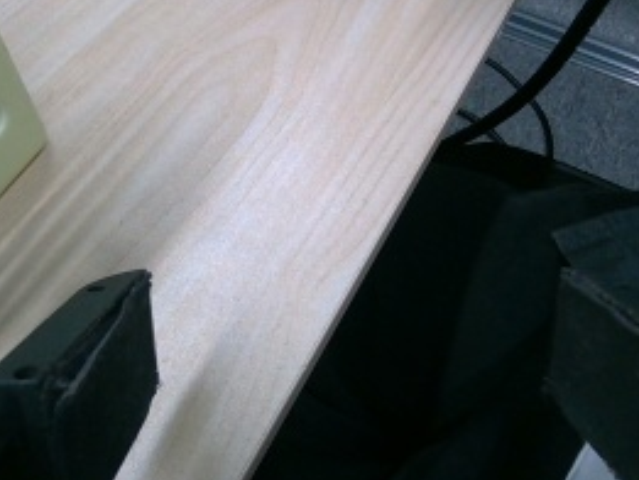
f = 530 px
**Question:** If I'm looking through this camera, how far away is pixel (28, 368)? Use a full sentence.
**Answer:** The z-distance from the camera to pixel (28, 368) is 0.061 m.

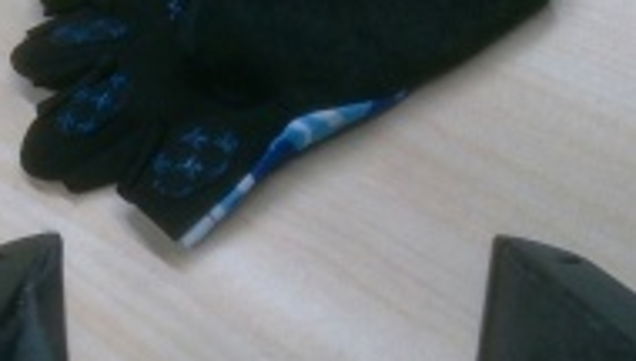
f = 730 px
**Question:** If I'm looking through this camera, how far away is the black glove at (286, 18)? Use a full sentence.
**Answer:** The z-distance from the camera to the black glove at (286, 18) is 0.170 m.

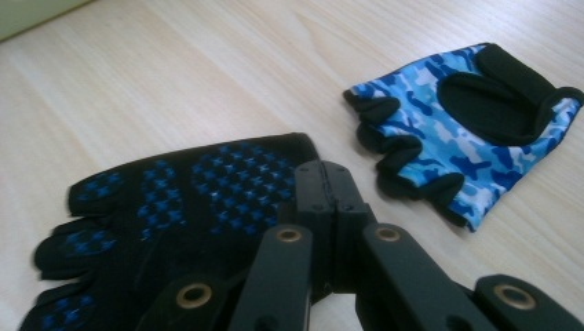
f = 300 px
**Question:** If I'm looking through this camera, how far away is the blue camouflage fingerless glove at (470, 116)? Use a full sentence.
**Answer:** The z-distance from the camera to the blue camouflage fingerless glove at (470, 116) is 0.156 m.

